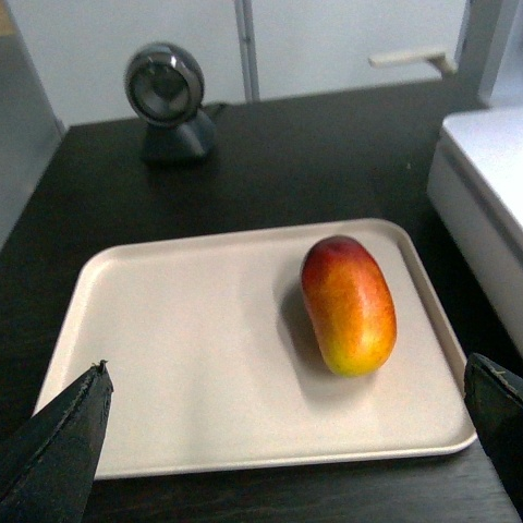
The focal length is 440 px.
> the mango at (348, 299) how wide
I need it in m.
0.057 m
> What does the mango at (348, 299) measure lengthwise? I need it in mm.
107 mm
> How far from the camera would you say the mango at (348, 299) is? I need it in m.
0.293 m
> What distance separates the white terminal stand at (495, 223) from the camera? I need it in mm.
297 mm
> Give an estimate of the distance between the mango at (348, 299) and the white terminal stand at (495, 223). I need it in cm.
11.4 cm
